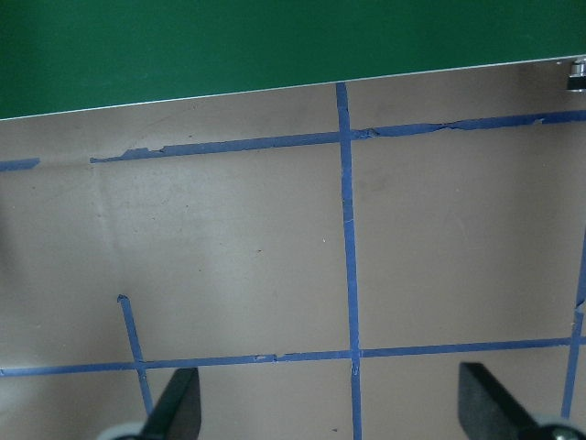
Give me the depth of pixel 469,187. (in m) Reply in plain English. The range from the camera to pixel 469,187 is 0.409 m.
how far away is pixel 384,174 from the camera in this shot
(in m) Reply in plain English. From the lens, pixel 384,174 is about 0.408 m away.
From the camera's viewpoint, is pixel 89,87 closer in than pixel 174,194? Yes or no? Yes
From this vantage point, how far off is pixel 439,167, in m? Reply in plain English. Looking through the camera, pixel 439,167 is about 0.405 m away.
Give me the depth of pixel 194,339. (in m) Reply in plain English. The distance between the camera and pixel 194,339 comes out to 0.469 m.
